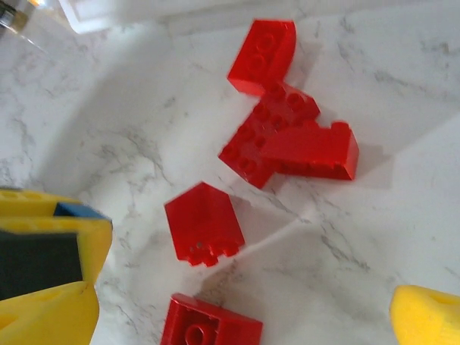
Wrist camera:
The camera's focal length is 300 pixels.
**If a robot told to pick up whichever of the red wedge brick at [203, 223] or the loose red bricks is on the right grabbed the wrong one, which did it grab?**
the red wedge brick

**After the red wedge brick at [203, 223] and the loose red bricks trade places, the loose red bricks ends up on which side of where it started in the image, left or right?**
left

